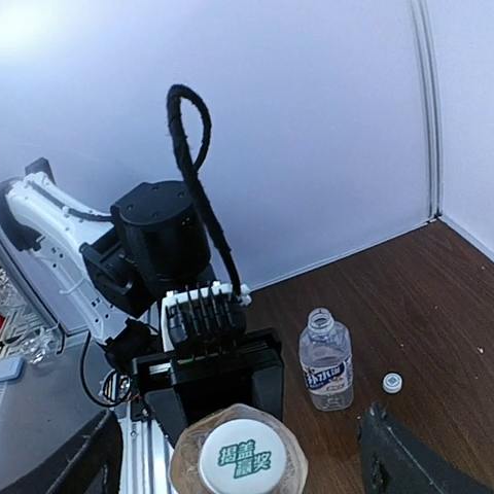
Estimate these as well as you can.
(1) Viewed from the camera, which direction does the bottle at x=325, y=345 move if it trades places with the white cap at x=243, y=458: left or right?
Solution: left
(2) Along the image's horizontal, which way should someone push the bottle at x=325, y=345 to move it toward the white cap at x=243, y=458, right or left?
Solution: left
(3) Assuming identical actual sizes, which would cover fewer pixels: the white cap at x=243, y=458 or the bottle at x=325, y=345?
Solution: the bottle
